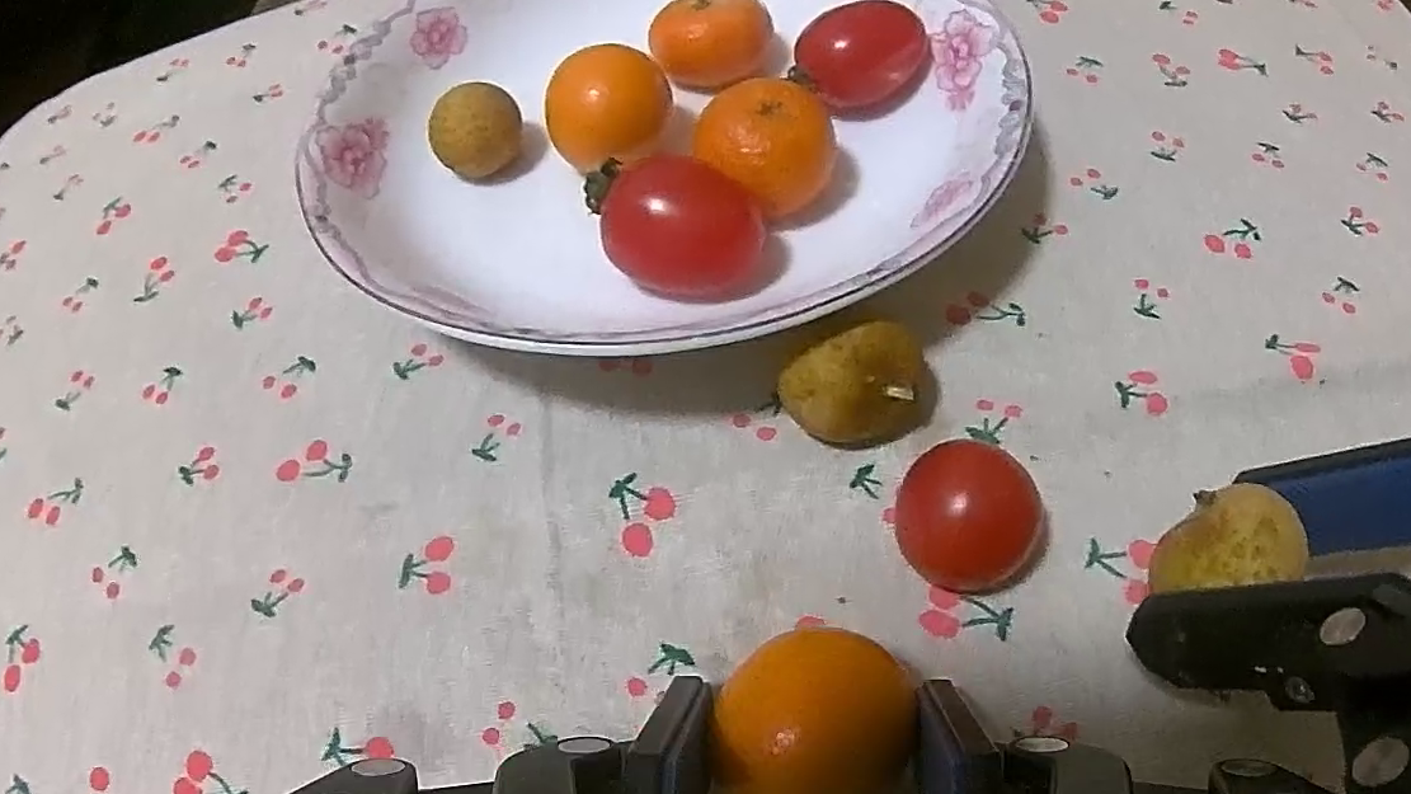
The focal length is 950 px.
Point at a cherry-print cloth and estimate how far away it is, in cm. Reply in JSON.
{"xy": [197, 531], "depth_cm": 18.9}
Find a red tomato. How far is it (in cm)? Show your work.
Location: (965, 515)
Edge pixels: (950, 588), (986, 444)
Apparent span = √((986 − 950)² + (588 − 444)²) = 148 px
True span ≈ 2.9 cm
Distance = focal length × true span / apparent span = 950 × 2.9 / 148 = 18.6 cm
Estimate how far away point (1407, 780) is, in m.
0.09
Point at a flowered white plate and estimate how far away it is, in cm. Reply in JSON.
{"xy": [501, 262], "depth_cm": 21.9}
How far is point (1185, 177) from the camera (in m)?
0.25
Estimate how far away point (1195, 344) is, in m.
0.22
